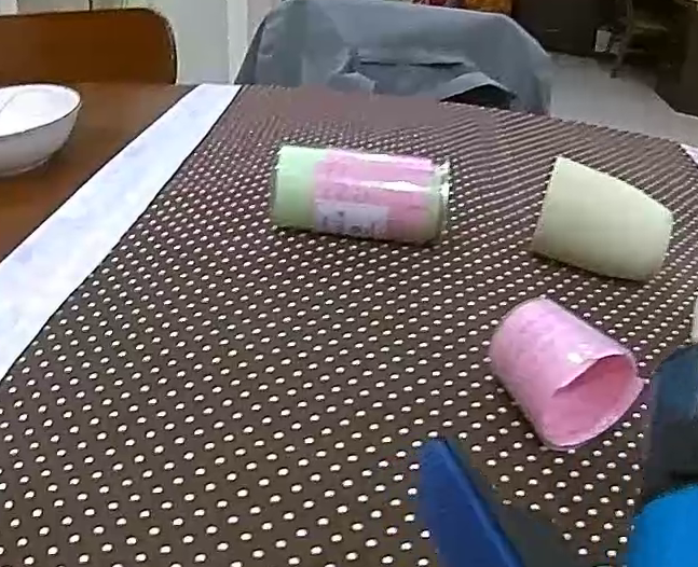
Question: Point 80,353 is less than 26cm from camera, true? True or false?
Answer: False

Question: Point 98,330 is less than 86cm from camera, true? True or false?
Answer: True

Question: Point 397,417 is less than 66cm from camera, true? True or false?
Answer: True

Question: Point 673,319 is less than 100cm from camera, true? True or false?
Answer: True

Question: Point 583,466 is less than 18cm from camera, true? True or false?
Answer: False

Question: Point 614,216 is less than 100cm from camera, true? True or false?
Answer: True

